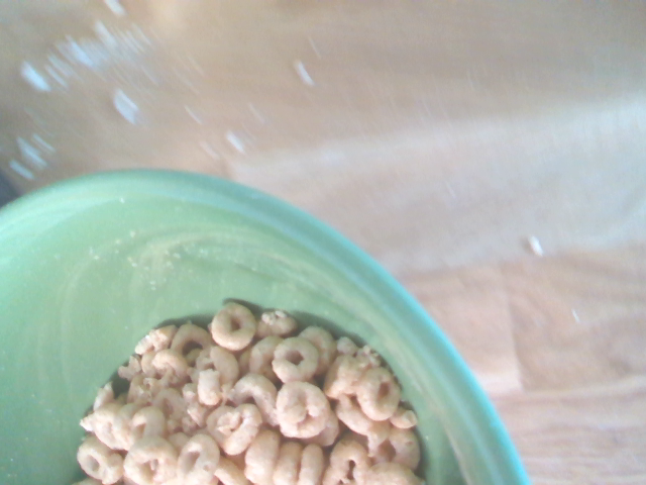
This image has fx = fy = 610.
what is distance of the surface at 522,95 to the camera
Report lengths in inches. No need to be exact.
9 inches.
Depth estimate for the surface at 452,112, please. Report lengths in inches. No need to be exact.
The depth is 9 inches.
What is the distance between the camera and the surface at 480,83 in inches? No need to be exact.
Estimated at 9 inches.
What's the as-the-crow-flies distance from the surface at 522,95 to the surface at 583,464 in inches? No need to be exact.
Approximately 6 inches.
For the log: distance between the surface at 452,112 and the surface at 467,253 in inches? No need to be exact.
The distance is about 2 inches.
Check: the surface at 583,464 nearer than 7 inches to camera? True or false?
False
